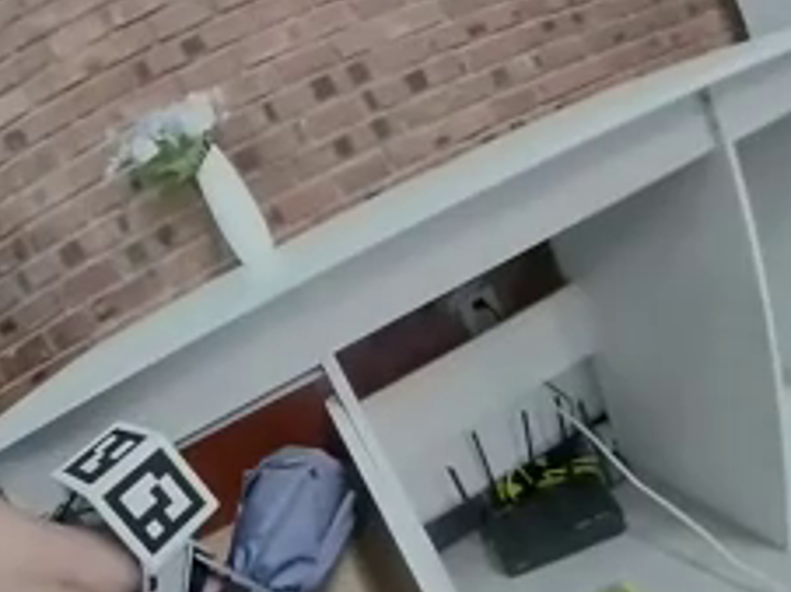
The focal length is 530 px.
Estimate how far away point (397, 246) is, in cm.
43.5
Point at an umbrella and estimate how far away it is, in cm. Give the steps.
Position in the image: (288, 516)
Opposite edges: (240, 508), (348, 536)
Span in pixels = √((348 − 240)² + (536 − 508)²) = 112 px
Real span ≈ 9.1 cm
Distance = focal length × real span / span in pixels = 530 × 9.1 / 112 = 43.1 cm
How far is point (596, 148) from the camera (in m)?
0.446
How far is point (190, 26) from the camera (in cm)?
87.0
